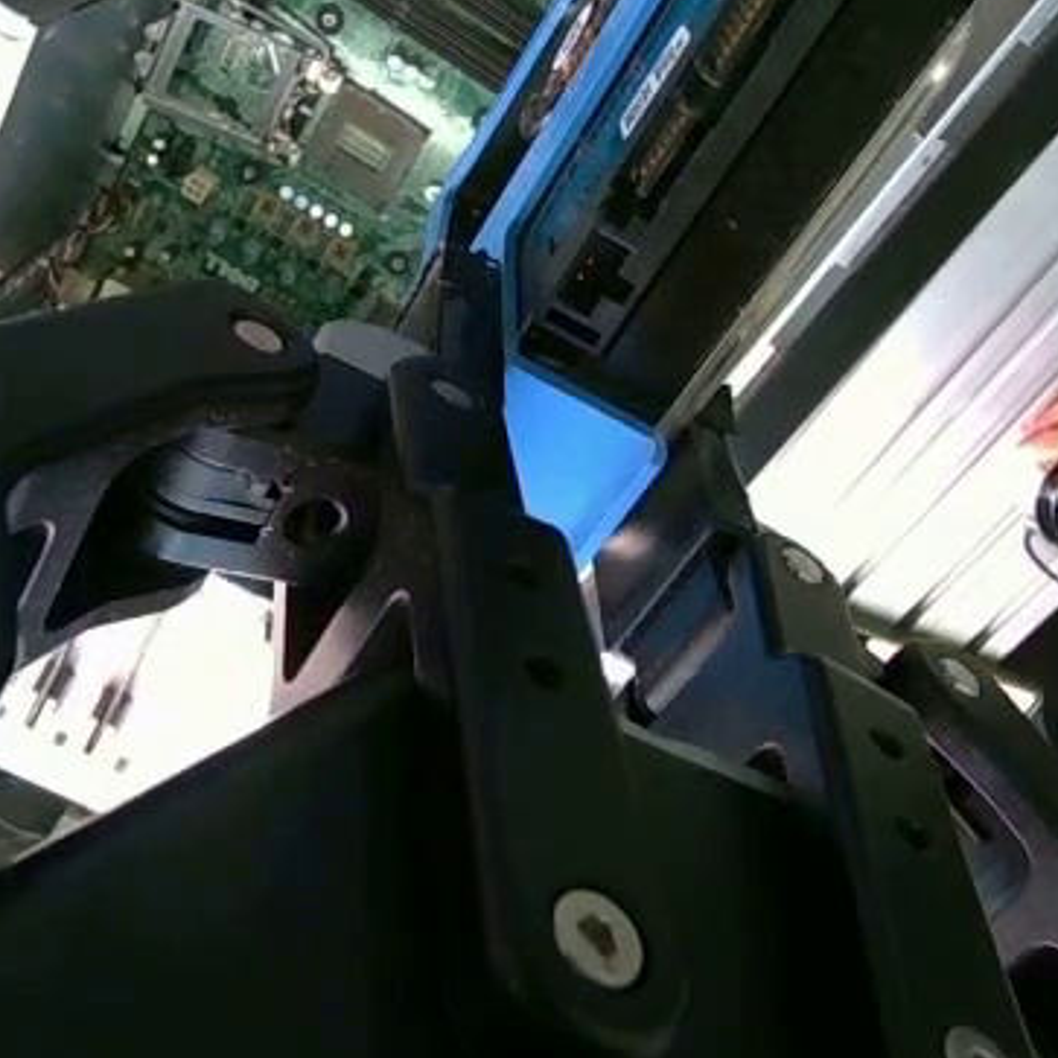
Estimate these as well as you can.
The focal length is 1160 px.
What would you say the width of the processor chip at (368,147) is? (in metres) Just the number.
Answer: 0.042
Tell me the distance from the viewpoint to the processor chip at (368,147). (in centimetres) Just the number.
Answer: 48.7
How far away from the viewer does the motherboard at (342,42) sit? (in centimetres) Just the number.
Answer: 46.6
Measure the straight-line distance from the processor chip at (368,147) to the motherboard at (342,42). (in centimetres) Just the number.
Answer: 4.3
